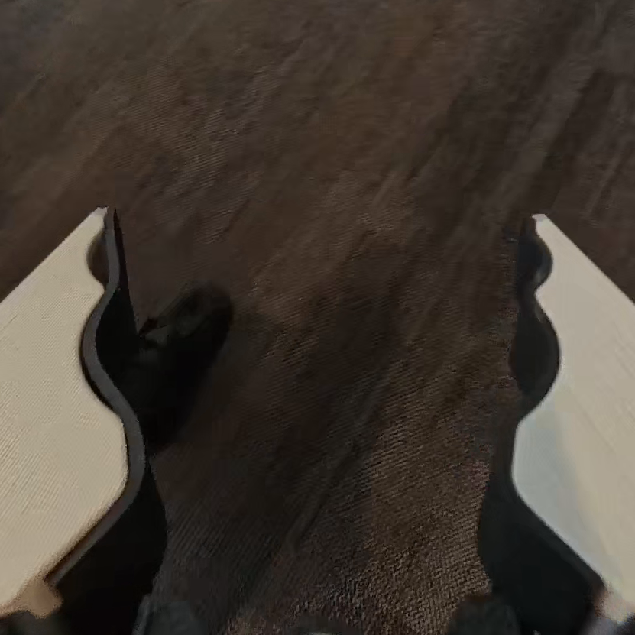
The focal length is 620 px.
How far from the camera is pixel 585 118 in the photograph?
1.10 meters

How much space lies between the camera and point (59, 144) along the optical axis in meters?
1.14

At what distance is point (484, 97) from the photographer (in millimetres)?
1122

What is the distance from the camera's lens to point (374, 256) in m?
1.05

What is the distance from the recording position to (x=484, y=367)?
0.99 meters

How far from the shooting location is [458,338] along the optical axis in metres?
1.01

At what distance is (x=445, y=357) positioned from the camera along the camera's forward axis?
100.2 centimetres

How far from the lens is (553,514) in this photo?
7.0 cm

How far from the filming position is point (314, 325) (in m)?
1.03
